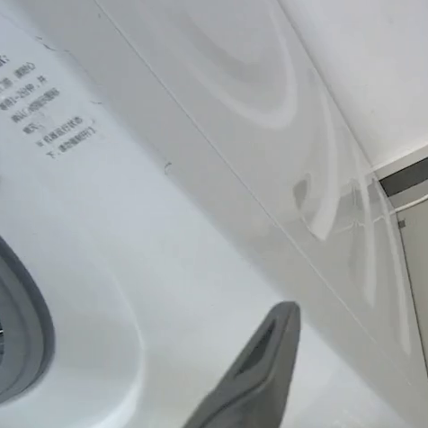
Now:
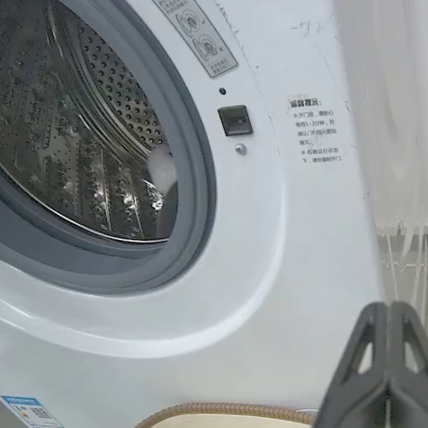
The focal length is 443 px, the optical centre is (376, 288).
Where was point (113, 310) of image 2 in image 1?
[17, 418]
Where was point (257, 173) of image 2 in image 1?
[25, 200]
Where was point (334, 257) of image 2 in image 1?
[187, 269]
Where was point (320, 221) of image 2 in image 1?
[136, 230]
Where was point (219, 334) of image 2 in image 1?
[133, 405]
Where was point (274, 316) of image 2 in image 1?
[172, 365]
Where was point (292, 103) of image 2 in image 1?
out of view
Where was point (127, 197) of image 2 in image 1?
hidden
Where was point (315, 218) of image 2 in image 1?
[126, 228]
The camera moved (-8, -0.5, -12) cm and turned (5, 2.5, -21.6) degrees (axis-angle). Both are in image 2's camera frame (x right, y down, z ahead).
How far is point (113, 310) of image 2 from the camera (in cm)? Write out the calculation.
Same point in image 1: (17, 418)
Lens distortion: too large to triangulate
Estimated depth ≈ 50.0 cm
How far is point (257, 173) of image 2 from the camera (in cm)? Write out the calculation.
Same point in image 1: (25, 200)
Lens distortion: too large to triangulate
Estimated depth ≈ 36.5 cm
